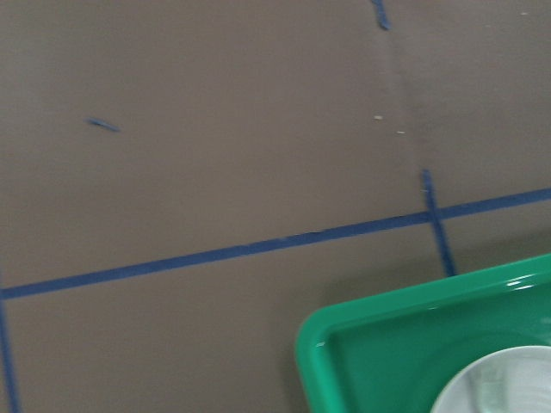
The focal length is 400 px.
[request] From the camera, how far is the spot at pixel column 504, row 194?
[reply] 13.7 in.
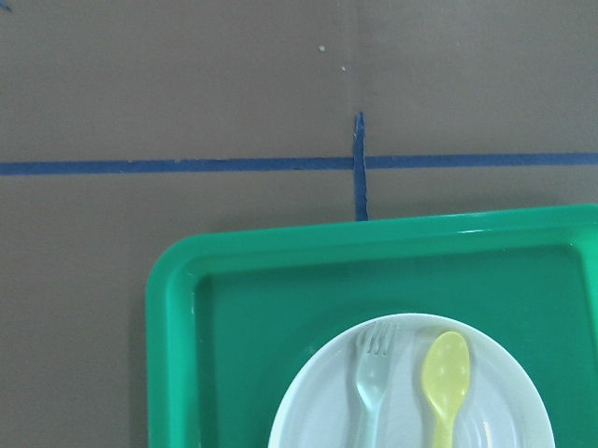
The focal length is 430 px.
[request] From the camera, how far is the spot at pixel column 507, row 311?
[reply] 12.5 in.
